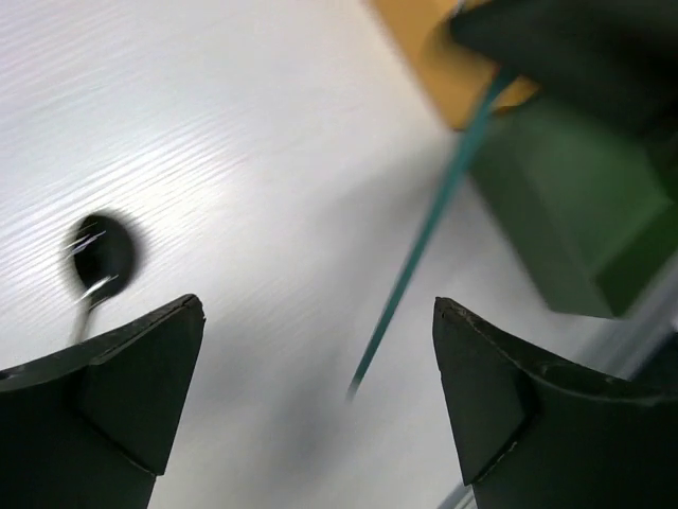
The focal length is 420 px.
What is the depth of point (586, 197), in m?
0.39
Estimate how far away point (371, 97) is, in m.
0.32
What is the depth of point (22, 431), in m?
0.06
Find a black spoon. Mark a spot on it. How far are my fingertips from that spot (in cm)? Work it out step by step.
Where the fingertips would meet: pixel (316, 305), depth ≈ 14.9 cm
Black spoon: pixel (104, 253), depth ≈ 23.7 cm
Ahead = object depth - fingertip depth = 23.7 - 14.9 = 8.8 cm
Right of the fingertips ≈ -12.5 cm
Down from the fingertips ≈ -1.9 cm
Distance = √(ahead² + right² + down²) = √(8.8² + (-12.5)² + (-1.9)²) = 15.4 cm
